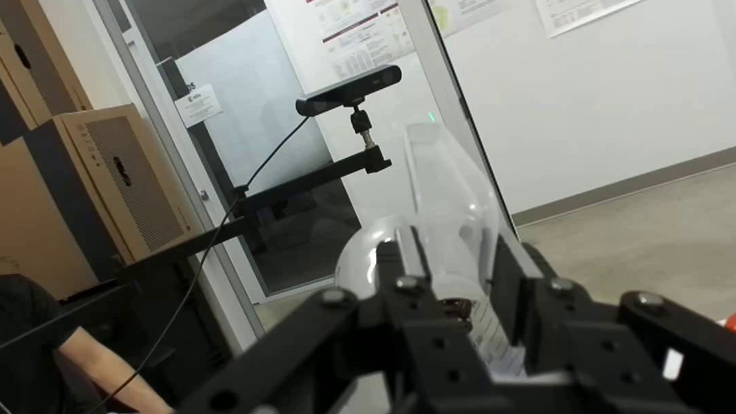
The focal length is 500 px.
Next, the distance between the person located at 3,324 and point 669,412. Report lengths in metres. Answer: 1.60 m
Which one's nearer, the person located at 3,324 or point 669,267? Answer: the person located at 3,324
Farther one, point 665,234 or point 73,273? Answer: point 665,234
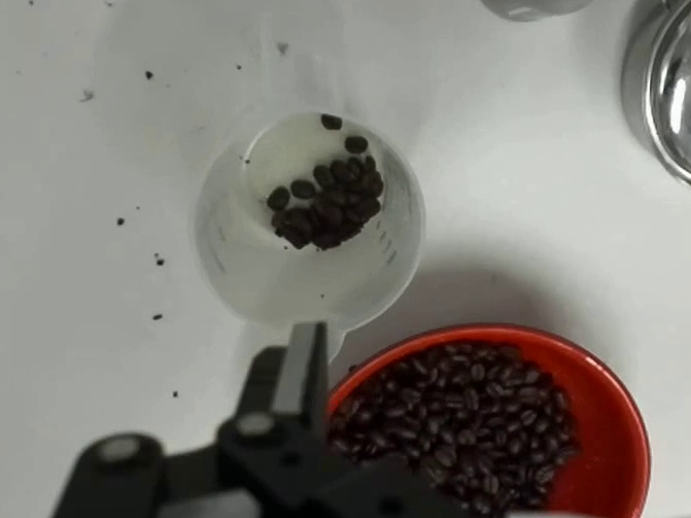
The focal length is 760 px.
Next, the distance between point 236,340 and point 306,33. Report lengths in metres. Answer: 0.15 m
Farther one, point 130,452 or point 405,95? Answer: point 405,95
